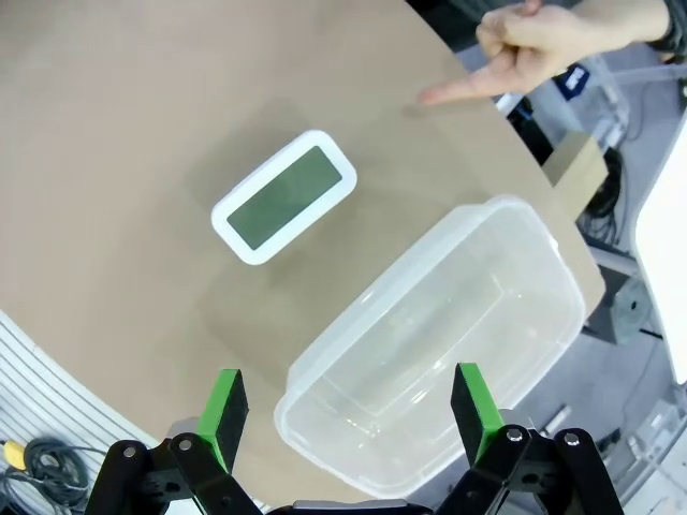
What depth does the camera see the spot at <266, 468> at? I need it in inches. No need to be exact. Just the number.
19
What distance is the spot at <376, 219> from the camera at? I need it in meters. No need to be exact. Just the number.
0.42
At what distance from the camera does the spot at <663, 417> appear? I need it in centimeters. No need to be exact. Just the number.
219
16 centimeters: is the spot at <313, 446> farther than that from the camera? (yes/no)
Yes.
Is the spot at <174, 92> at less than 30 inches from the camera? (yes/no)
Yes.
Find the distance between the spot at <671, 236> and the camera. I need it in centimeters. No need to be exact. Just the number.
55
